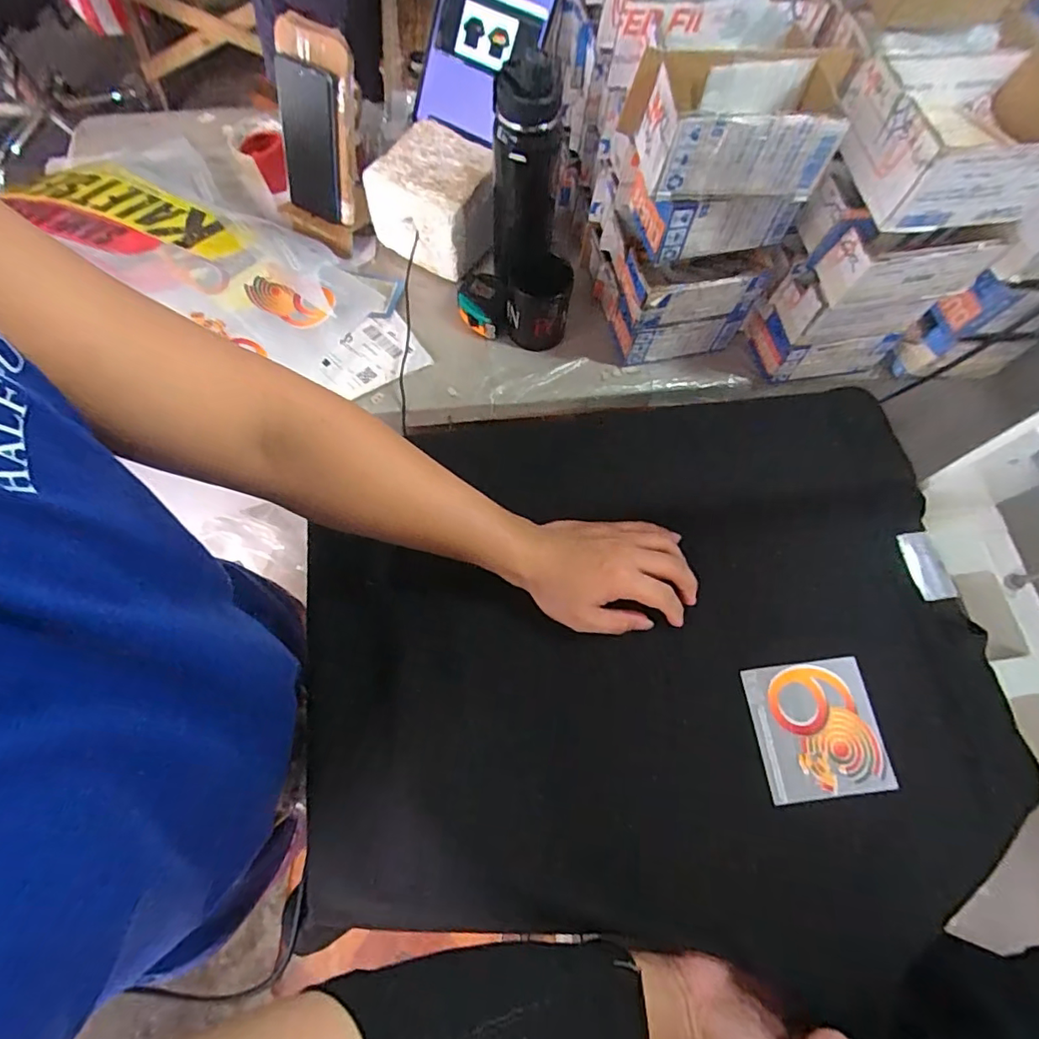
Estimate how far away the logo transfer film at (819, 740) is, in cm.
45.1
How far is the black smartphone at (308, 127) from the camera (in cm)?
69.9
